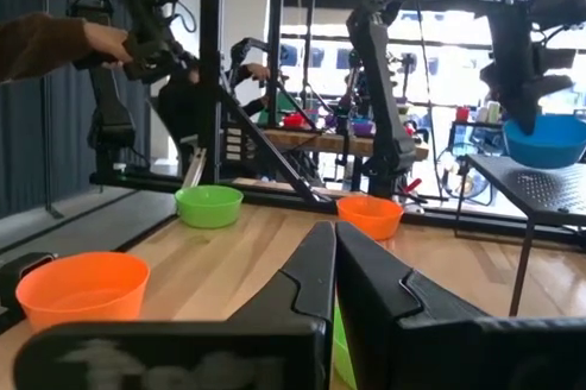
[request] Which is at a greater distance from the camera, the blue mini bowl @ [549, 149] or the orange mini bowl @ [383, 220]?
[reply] orange mini bowl
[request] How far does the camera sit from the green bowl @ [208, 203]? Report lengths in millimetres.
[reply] 715
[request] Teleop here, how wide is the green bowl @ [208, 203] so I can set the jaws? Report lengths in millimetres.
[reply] 106
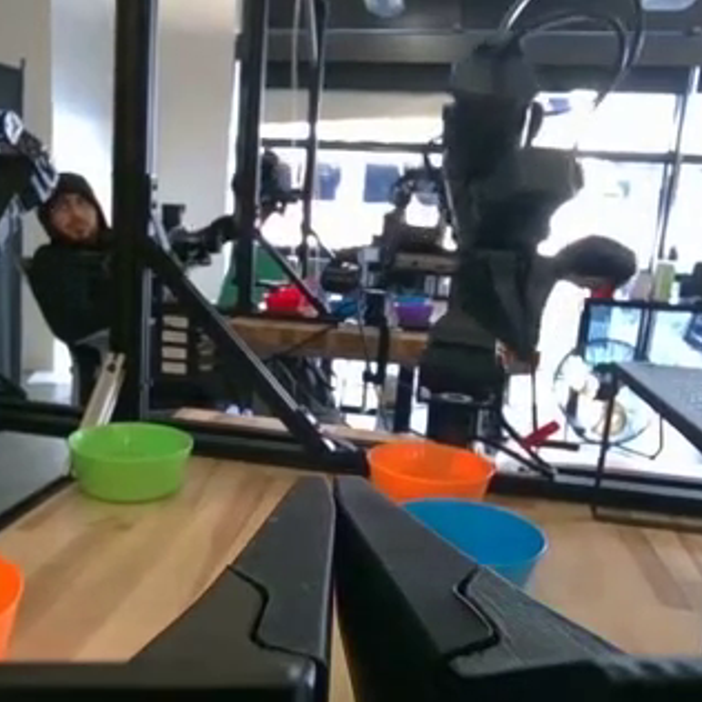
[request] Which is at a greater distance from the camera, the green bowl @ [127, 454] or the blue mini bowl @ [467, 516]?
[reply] green bowl
